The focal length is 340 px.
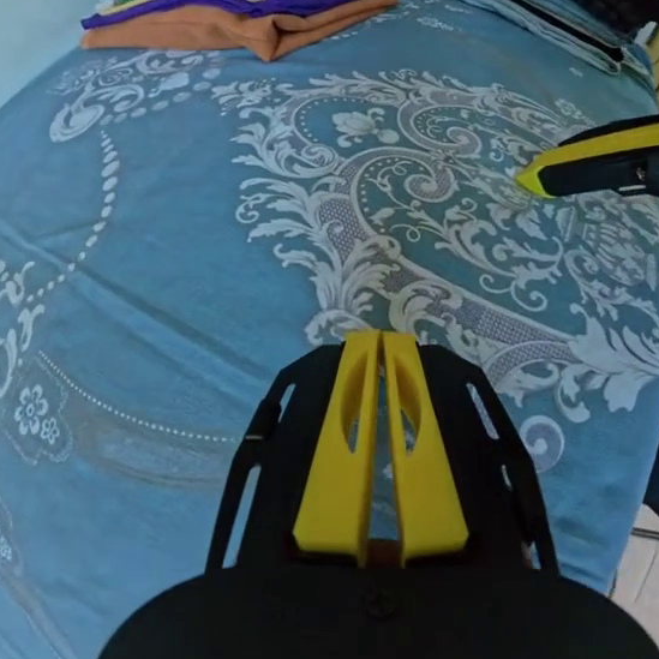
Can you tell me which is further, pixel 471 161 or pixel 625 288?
pixel 471 161

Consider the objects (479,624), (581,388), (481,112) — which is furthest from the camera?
(481,112)

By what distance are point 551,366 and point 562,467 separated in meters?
0.072

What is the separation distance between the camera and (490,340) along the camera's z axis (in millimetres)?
216

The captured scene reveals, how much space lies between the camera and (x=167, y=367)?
0.220 m

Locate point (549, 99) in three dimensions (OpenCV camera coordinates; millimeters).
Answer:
(290, -331, 341)

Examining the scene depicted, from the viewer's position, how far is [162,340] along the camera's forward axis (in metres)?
0.227

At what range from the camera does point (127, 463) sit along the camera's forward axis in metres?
0.198

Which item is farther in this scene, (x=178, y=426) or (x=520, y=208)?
(x=520, y=208)

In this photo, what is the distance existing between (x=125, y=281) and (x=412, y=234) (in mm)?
229

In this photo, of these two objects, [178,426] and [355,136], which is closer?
[178,426]

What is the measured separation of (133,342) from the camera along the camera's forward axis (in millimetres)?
228

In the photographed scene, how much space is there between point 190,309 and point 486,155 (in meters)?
0.302

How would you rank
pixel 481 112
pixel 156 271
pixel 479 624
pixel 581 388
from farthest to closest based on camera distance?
pixel 481 112, pixel 156 271, pixel 581 388, pixel 479 624

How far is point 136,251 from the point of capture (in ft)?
0.837

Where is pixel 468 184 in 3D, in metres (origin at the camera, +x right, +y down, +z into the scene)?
(0.121, -0.133, 0.271)

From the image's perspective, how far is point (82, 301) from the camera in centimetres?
24.2

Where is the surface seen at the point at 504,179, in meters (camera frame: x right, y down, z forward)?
(0.161, -0.145, 0.274)

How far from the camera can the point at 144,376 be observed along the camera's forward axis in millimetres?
219

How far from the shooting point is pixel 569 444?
0.183 metres

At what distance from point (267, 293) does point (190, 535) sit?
0.555ft

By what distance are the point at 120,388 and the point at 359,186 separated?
0.789ft

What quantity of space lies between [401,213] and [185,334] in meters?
0.187
